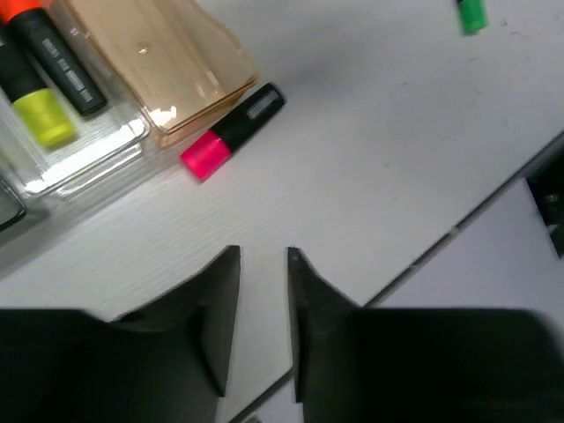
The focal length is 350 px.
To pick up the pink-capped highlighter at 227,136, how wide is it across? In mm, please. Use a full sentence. Measured across, the pink-capped highlighter at 227,136 comes to 26 mm.
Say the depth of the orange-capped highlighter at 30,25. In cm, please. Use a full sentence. The z-distance from the camera to the orange-capped highlighter at 30,25 is 23.4 cm.
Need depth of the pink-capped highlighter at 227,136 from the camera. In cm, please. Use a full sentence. The camera is separated from the pink-capped highlighter at 227,136 by 28.1 cm.
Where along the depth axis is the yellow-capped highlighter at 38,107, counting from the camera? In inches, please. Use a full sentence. From the viewpoint of this photo, the yellow-capped highlighter at 38,107 is 9.2 in away.
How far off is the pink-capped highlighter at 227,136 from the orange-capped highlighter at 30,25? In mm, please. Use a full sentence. The estimated distance from the pink-capped highlighter at 227,136 to the orange-capped highlighter at 30,25 is 152 mm.
